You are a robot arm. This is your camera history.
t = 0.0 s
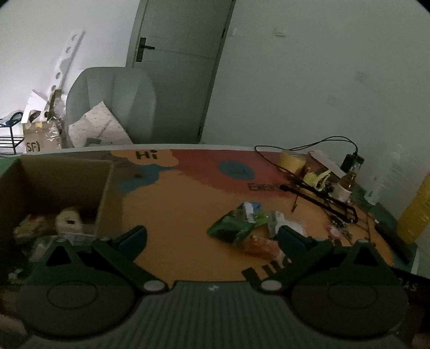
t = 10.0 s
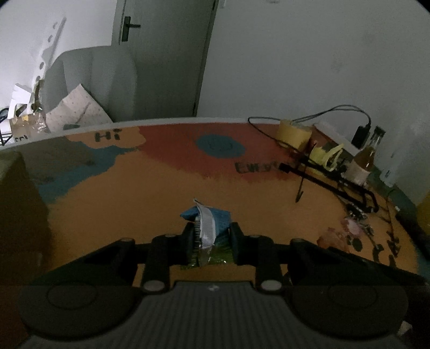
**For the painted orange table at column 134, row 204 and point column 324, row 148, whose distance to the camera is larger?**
Probably point column 324, row 148.

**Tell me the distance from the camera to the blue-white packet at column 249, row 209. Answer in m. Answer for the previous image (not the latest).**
I'd say 0.34 m.

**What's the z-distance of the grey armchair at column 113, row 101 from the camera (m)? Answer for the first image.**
Roughly 0.89 m from the viewpoint.

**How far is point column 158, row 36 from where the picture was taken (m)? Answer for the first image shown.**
Maybe 1.41 m.

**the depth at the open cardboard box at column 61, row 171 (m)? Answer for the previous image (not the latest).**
I'd say 0.20 m.

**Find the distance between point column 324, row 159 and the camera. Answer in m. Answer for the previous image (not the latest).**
0.71 m from the camera.

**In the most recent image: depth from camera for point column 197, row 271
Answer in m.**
Point column 197, row 271 sits about 0.18 m away.

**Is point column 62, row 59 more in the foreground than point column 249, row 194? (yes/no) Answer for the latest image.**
no

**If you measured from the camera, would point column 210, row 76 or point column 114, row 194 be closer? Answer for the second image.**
That's point column 114, row 194.

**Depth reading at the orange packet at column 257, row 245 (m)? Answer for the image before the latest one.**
I'd say 0.28 m.

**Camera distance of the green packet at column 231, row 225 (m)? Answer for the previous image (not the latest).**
Close to 0.29 m.

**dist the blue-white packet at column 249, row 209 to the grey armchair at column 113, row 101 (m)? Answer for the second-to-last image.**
About 0.92 m, straight-line.

